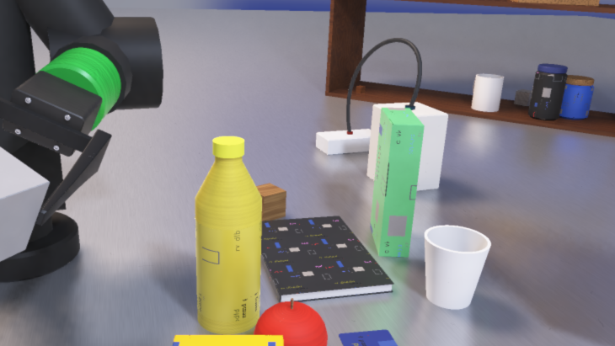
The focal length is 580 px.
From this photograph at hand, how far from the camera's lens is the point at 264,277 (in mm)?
699

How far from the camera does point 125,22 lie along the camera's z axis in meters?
0.652

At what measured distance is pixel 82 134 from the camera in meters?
0.497

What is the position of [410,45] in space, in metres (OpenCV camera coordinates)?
(0.176, -0.217, 1.008)

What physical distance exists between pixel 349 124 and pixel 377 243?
0.465 m

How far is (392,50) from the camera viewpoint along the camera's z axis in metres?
2.816

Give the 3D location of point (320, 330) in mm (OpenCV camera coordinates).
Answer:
(12, 141, 517)

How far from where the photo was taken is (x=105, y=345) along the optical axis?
558 mm

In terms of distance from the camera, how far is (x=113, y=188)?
3.122 ft

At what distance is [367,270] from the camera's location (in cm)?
70.4

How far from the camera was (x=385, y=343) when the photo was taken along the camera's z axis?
1.921ft

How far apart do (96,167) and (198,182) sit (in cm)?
50.2

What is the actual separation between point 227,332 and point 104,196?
0.428m

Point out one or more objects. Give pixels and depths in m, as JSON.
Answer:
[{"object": "book", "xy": [318, 260], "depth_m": 0.722}, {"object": "bottle", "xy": [228, 242], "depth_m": 0.552}, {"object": "cup", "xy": [453, 267], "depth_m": 0.628}]

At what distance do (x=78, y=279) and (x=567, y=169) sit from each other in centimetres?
92.7
